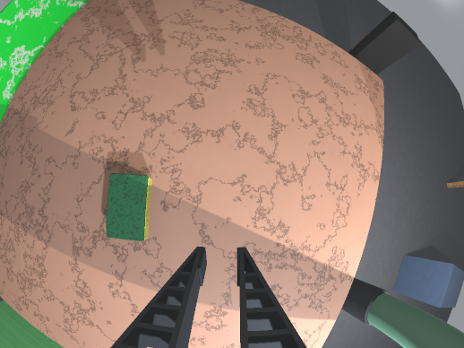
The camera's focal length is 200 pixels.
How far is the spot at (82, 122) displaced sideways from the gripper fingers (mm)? Left 255mm.
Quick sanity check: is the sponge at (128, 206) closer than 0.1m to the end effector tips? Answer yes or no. No.
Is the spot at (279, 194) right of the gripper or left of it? Right.
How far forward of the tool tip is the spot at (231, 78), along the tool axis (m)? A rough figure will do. 0.25m.
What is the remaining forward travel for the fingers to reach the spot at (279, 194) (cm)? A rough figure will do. 19cm.
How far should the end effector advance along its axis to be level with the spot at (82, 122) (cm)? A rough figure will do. 18cm.
